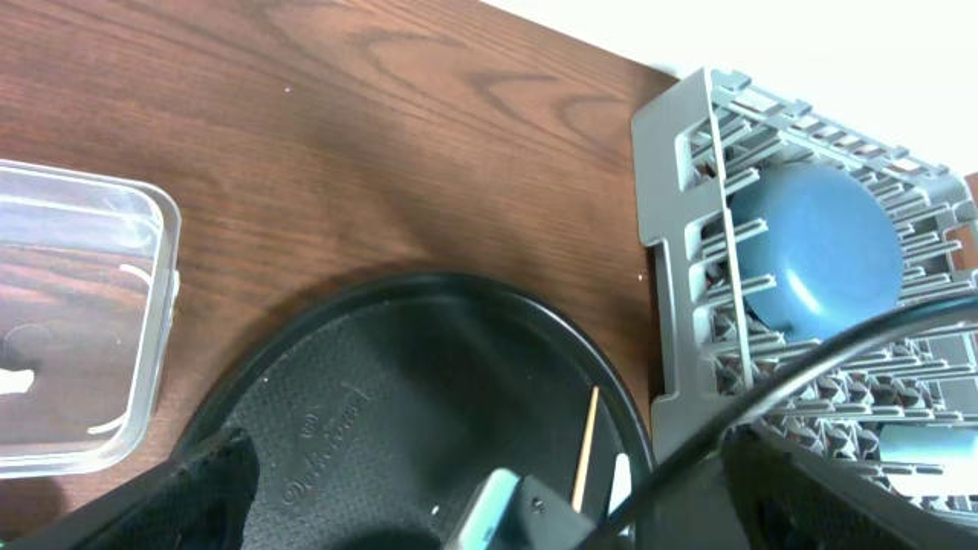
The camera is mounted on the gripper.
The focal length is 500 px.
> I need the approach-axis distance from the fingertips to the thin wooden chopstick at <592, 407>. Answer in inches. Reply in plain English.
For the fingertips to be even with the thin wooden chopstick at <592, 407>, the arm must advance 10.2 inches.
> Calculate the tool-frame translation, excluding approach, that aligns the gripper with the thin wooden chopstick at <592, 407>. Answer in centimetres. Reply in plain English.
The alignment correction needed for the thin wooden chopstick at <592, 407> in the tool frame is 8.5 centimetres right and 21.4 centimetres down.
